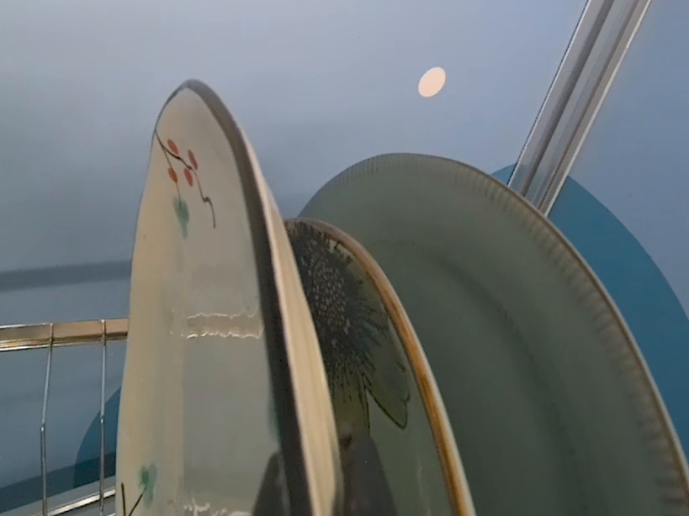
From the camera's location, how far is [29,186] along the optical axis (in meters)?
0.32

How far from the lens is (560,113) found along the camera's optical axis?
536 millimetres

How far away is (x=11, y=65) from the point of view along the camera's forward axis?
0.27m

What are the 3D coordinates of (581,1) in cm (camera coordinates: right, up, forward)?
(20.3, 20.9, 47.7)

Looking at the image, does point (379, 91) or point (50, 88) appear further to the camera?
point (379, 91)

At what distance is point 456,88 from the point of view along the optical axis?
462mm

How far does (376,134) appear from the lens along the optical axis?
1.458 feet

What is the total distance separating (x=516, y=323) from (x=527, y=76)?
400 mm

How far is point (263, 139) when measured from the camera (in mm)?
390

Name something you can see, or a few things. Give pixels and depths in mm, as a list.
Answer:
- green flower plate (369, 355): 158 mm
- bigger ribbed plate (536, 389): 153 mm

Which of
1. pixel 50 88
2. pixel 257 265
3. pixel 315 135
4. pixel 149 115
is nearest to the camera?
pixel 257 265

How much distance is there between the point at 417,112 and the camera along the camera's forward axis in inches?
17.90

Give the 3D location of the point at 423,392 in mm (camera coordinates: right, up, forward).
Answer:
(17, -27, 139)

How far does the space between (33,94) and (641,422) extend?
11.80 inches

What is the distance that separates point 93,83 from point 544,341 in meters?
0.27

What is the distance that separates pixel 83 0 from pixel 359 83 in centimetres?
19.9

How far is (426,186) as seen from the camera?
188mm
